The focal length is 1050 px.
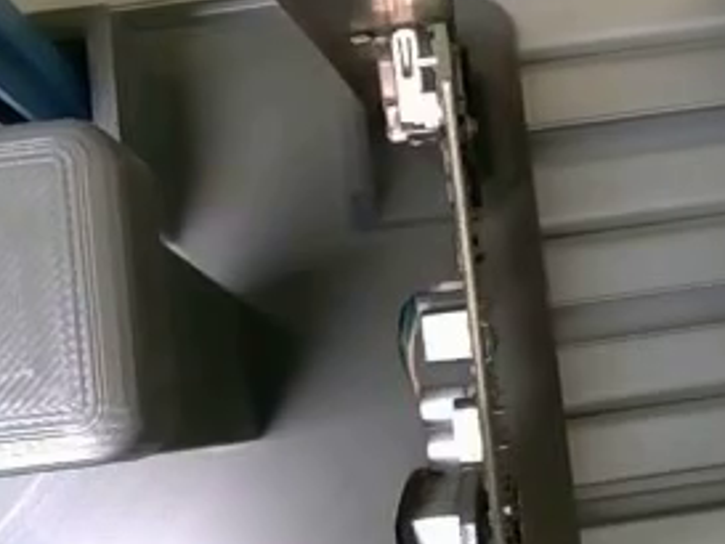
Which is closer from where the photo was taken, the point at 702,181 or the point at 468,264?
the point at 468,264

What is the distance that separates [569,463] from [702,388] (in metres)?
0.033

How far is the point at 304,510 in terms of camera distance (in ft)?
0.715

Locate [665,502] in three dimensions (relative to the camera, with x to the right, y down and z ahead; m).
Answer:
(0.065, 0.049, 0.217)

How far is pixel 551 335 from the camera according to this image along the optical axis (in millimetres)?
222

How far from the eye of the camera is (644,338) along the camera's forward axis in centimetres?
22.2

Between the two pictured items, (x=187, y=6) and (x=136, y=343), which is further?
(x=187, y=6)

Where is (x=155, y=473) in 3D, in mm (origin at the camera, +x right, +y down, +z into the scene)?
(-44, 43, 220)

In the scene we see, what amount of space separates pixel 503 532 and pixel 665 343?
0.315ft

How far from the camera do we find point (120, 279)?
87 mm

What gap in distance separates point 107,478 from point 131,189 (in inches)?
5.68

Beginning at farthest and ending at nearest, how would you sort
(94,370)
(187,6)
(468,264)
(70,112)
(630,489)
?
(187,6), (630,489), (70,112), (468,264), (94,370)

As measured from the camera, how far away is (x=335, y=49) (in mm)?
142

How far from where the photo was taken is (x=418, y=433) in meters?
0.219

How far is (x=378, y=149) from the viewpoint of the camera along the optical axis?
228mm

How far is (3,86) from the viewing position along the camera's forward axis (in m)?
0.163

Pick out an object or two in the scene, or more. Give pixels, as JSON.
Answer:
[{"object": "gpu", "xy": [500, 362]}]

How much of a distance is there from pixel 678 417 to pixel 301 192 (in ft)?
0.309
